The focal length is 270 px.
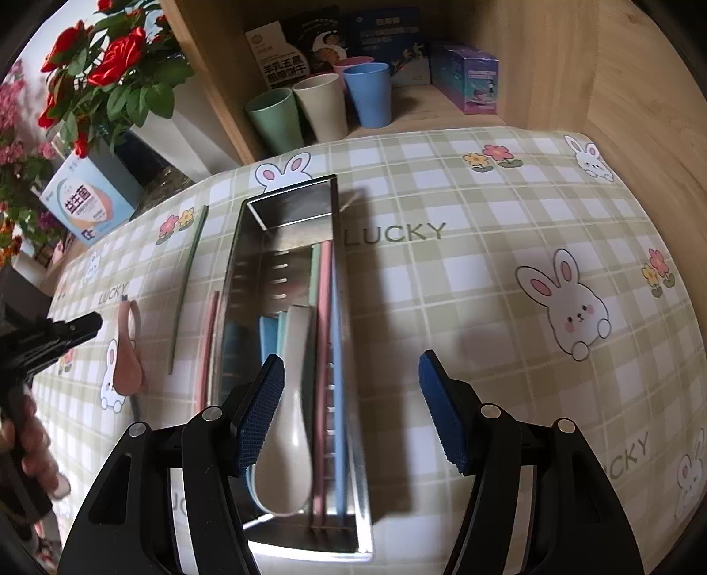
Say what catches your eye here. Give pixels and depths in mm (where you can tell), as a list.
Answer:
- green chopstick [315,274]: 225 mm
- beige spoon [290,419]: 155 mm
- light blue box [90,201]
- blue spoon [267,331]: 194 mm
- blue chopstick [338,353]
- wooden shelf [552,66]

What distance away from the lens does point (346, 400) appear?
0.14 meters

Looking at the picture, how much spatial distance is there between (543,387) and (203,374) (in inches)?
10.51

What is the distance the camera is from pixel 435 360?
105 mm

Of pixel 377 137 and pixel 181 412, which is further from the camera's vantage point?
pixel 377 137

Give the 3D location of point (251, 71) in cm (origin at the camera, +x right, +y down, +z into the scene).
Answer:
(-16.3, -37.1, 32.2)

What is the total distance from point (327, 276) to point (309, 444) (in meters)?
0.13

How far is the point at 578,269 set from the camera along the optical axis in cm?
17.9

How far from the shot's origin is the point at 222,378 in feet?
0.52

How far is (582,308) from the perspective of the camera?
0.534ft

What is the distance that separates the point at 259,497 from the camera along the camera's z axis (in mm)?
125

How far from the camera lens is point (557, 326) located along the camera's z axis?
0.16 metres

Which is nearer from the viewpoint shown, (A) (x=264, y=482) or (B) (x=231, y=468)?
(B) (x=231, y=468)

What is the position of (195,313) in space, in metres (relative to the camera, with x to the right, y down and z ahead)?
(-0.151, 0.019, 0.240)

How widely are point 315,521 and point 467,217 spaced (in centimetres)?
27.4

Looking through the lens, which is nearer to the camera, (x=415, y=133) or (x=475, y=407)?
(x=475, y=407)

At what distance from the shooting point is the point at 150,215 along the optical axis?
0.38 m

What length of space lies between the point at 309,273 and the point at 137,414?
235 mm
